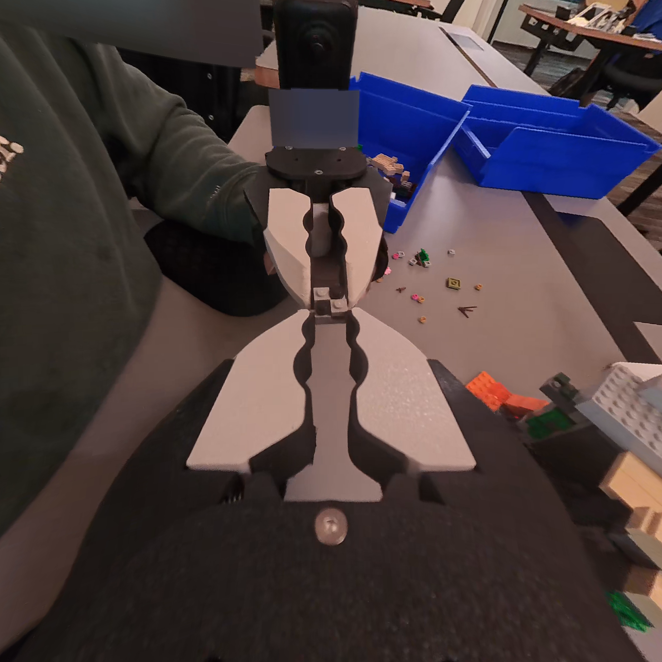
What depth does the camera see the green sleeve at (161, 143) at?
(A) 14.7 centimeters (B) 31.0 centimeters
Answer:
B
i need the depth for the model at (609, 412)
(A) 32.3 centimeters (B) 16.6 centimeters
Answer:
B
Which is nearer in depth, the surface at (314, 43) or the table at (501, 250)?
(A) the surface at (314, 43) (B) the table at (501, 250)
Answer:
A
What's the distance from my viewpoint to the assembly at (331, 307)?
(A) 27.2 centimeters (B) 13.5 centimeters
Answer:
B
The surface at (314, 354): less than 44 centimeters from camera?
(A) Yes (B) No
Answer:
A
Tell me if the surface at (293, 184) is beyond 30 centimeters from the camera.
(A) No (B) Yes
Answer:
A
